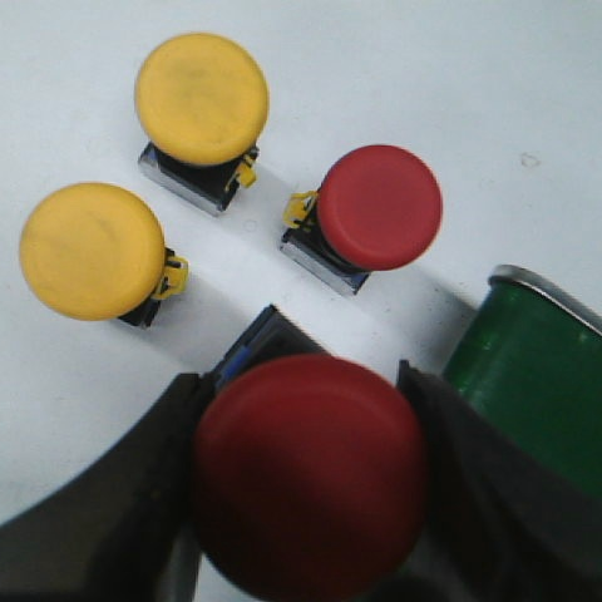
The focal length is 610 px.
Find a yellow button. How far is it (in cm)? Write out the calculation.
Pixel: (202, 88)
Edge pixels: (136, 99), (267, 99)
Span in pixels = 267 − 136 = 131 px
Real span ≈ 3.7 cm
Depth = focal length × real span / span in pixels = 610 × 3.7 / 131 = 17.2 cm
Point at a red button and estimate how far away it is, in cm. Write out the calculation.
Pixel: (380, 203)
Edge pixels: (317, 207), (442, 207)
Span in pixels = 442 − 317 = 125 px
Real span ≈ 3.8 cm
Depth = focal length × real span / span in pixels = 610 × 3.8 / 125 = 18.5 cm
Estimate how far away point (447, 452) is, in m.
0.097
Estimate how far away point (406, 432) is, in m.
0.103
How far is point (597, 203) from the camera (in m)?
0.280
